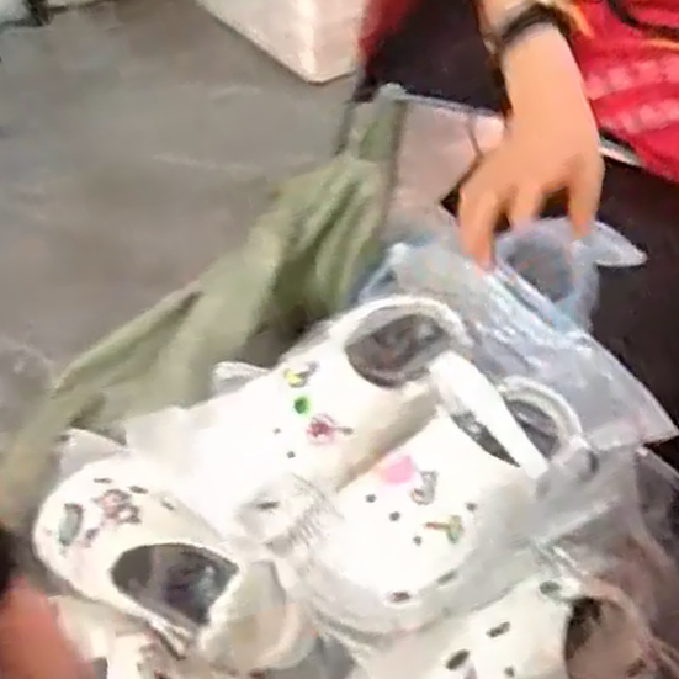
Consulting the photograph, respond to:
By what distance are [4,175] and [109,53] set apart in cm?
39.8

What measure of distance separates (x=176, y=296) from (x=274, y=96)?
3.640 ft

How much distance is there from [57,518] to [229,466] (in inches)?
7.63

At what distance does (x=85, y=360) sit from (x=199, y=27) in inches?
49.18

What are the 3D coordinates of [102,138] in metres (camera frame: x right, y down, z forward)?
(-0.431, -0.365, 1.831)

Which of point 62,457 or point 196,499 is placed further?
point 62,457

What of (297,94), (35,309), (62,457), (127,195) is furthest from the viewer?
(297,94)

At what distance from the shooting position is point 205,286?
0.898 meters

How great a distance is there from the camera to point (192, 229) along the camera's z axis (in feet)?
5.214

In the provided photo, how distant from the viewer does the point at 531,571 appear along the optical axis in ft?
2.337

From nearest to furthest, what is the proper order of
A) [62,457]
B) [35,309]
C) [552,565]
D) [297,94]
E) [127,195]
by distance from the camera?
[552,565]
[62,457]
[35,309]
[127,195]
[297,94]

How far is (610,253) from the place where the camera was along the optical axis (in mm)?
883

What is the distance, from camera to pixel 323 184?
0.875m

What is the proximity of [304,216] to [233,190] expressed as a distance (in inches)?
31.39

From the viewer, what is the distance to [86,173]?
1771mm

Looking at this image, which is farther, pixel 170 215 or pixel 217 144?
pixel 217 144

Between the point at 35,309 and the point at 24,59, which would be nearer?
the point at 35,309

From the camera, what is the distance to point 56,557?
31.18 inches

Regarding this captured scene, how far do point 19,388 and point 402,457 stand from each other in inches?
36.55

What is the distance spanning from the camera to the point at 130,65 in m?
1.962

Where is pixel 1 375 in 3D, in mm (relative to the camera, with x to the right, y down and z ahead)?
(-490, 55, 1444)

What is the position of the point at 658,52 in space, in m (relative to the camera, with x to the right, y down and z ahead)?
(0.377, -0.337, 1.138)

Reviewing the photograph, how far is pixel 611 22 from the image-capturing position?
45.24 inches
